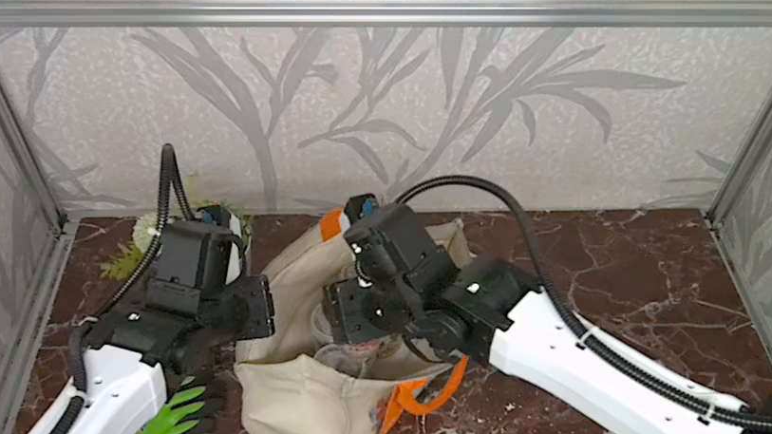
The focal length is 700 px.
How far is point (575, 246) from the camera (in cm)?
119.3
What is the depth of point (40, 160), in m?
1.17
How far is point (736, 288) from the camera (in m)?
1.14
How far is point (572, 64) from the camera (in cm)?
105.6
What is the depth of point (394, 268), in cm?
61.3
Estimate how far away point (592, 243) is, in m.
1.19
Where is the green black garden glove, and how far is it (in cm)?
(170, 423), 96.1 cm
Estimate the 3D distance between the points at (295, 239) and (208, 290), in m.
0.24
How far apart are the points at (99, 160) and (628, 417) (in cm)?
98.0
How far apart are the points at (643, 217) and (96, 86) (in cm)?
94.7
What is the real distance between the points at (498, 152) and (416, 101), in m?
0.18
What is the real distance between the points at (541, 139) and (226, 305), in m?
0.68
